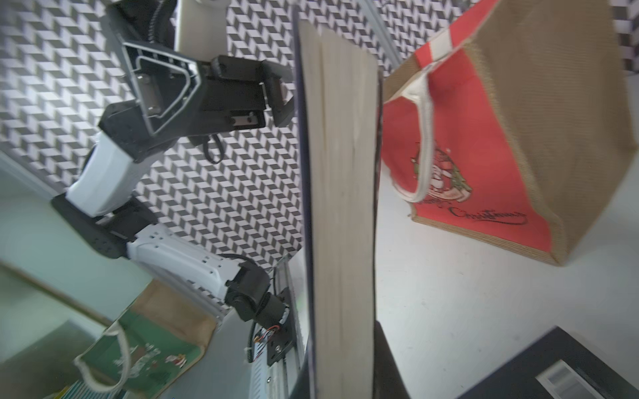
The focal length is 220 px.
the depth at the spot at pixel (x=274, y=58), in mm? 662 millimeters
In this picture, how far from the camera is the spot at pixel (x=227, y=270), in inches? 17.3 inches
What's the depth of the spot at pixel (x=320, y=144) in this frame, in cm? 5.2 centimeters
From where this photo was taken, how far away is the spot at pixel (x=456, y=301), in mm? 282 millimeters
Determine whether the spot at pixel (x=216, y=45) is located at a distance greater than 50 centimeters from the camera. nope
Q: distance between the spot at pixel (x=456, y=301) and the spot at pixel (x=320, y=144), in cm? 30.8 centimeters
